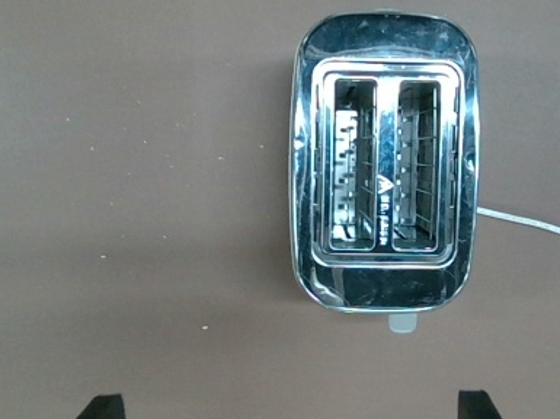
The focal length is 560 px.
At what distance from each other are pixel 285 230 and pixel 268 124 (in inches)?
4.76

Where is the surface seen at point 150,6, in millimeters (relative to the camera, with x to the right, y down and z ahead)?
(-142, -224, 628)

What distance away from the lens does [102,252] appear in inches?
25.91

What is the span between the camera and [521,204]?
62.2 centimetres

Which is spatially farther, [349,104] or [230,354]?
[230,354]

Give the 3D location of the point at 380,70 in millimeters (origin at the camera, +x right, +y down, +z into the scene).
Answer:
(80, -111, 441)

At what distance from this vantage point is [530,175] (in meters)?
0.618

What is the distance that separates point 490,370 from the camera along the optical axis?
2.107 feet

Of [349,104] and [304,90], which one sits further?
[349,104]

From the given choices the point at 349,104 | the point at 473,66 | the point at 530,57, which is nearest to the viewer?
the point at 473,66

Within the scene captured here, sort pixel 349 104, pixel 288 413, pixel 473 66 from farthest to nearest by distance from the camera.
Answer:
1. pixel 288 413
2. pixel 349 104
3. pixel 473 66

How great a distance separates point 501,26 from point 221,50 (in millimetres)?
313

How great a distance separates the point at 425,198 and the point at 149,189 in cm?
32.0

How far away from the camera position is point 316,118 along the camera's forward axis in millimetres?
449

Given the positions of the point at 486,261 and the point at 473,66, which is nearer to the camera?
the point at 473,66

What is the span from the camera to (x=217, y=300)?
0.655 m

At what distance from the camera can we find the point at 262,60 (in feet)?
2.051

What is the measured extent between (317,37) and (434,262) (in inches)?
8.08

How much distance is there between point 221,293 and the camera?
654 mm

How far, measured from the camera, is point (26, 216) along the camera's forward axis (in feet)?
2.165

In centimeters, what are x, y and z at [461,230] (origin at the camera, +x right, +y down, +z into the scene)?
(15.0, 1.7, 45.4)

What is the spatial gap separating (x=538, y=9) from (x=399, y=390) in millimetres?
464

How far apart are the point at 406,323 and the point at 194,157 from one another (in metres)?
0.297
